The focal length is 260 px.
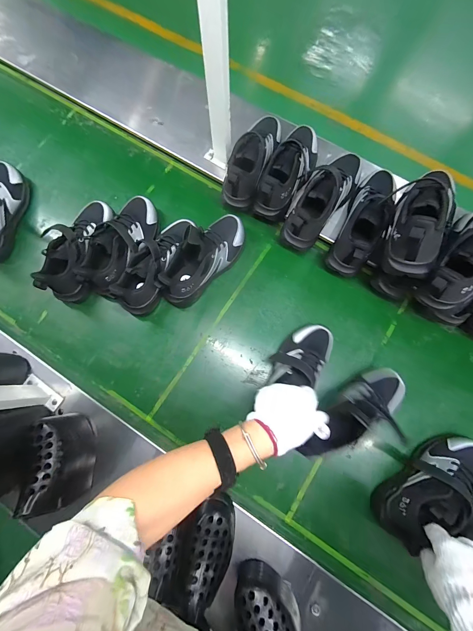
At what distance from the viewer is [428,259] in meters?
0.423

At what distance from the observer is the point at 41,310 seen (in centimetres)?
59.6

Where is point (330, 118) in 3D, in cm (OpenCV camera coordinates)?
(60.4, -127.0, 169.4)

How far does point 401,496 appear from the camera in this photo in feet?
1.525

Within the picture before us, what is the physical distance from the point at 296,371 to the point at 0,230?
28.44 inches

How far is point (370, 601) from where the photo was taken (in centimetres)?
46.6

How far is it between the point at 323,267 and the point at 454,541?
1.616 feet

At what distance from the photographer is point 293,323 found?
0.579m

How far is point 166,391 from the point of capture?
0.557 m

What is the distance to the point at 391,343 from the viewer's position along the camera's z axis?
0.579 meters

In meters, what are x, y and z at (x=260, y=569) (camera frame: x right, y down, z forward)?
(0.041, 0.435, 0.451)

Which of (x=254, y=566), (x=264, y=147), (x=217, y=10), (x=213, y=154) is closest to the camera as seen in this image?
(x=217, y=10)

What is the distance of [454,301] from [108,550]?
56.4 cm

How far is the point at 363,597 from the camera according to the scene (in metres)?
0.464

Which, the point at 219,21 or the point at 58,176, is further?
the point at 58,176

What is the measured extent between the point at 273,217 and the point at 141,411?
50.7cm

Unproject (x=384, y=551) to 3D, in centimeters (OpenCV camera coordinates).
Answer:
(27.8, 44.5, 49.6)

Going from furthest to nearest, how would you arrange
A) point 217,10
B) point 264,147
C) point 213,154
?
point 213,154 > point 264,147 > point 217,10

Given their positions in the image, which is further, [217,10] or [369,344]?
[369,344]

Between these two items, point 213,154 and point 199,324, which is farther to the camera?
point 213,154

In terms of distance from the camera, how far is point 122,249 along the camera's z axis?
549mm

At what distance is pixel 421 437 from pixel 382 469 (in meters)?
0.102

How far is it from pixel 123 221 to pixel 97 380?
34.7 centimetres
